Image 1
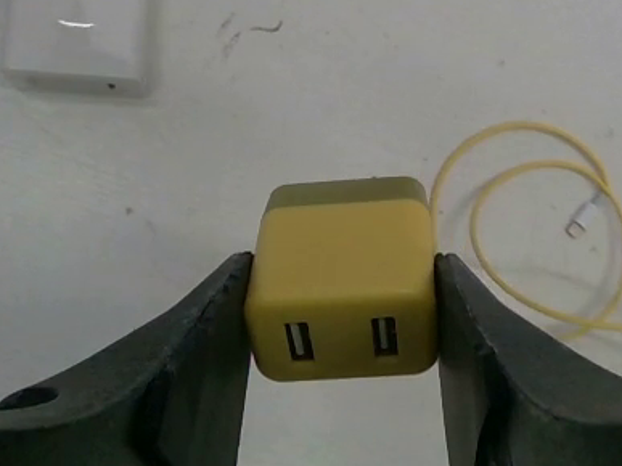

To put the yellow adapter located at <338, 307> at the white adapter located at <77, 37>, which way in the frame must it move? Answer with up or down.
Up.
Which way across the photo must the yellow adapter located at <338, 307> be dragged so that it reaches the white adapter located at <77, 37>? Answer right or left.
Left.
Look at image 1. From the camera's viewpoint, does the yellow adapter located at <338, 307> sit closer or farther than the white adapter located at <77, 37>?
Closer.
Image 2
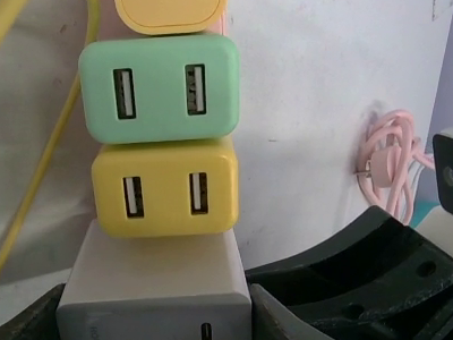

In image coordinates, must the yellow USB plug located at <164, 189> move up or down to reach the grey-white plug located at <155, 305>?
Down.
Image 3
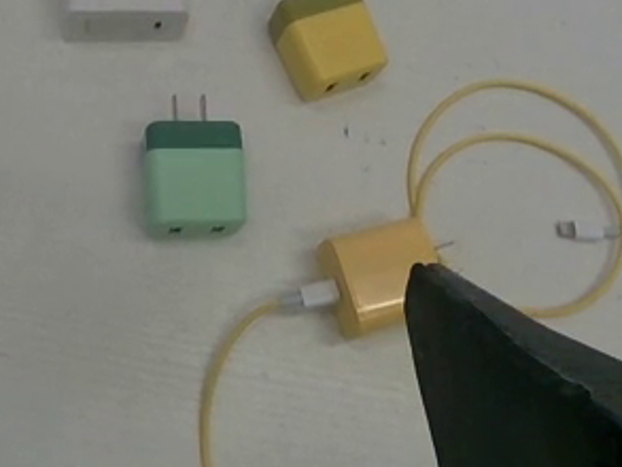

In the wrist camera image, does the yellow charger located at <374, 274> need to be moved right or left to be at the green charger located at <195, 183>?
Left.
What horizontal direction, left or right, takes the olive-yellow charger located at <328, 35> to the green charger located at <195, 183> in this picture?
Left.
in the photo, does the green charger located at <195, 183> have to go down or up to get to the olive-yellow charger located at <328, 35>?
Up.
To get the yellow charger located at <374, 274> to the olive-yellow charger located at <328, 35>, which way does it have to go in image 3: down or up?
Up.
